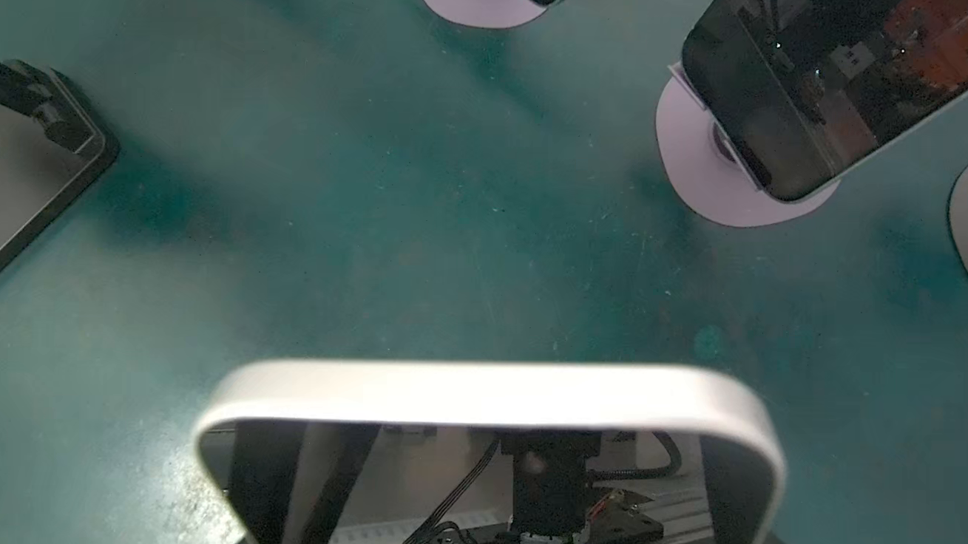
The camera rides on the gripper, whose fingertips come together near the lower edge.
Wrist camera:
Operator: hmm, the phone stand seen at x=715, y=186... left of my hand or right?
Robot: right
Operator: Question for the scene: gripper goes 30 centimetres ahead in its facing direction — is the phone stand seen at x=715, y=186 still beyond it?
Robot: no
